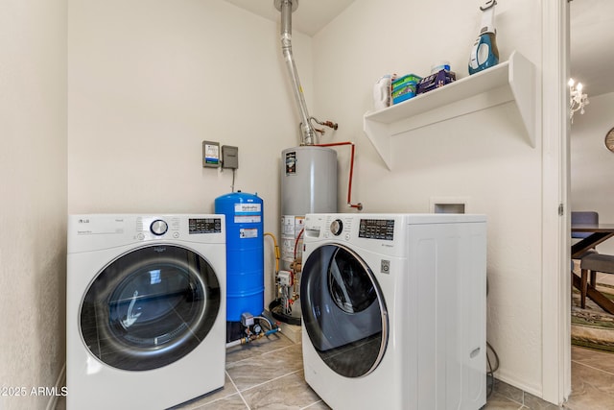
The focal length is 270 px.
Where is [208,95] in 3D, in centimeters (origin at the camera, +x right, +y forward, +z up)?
(-75, 204, 84)

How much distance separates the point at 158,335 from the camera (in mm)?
1177

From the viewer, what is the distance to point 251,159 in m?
2.20

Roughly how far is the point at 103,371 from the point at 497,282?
70.2 inches

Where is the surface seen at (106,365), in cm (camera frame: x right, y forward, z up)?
(-80, 106, -64)

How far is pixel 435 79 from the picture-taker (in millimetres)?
1387

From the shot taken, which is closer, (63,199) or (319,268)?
(319,268)

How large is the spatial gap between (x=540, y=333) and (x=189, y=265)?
160 cm

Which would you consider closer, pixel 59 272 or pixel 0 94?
pixel 0 94

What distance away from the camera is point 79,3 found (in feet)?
5.29

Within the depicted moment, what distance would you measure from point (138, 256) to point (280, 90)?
1821mm

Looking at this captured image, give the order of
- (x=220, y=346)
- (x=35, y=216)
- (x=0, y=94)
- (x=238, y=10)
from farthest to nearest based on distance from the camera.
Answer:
(x=238, y=10)
(x=220, y=346)
(x=35, y=216)
(x=0, y=94)

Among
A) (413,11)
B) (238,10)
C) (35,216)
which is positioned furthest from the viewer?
(238,10)

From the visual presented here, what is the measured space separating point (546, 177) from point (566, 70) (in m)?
0.47

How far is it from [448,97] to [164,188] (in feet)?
6.10

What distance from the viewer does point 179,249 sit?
1.21 metres

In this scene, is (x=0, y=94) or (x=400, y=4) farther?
(x=400, y=4)

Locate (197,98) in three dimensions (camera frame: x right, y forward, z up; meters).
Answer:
(-0.82, 1.99, 0.79)

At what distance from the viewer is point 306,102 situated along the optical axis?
8.43 ft

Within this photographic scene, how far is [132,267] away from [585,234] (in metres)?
4.00

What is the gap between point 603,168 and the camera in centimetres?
406

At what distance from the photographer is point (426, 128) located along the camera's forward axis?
1.64 meters

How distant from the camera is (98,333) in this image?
105 centimetres
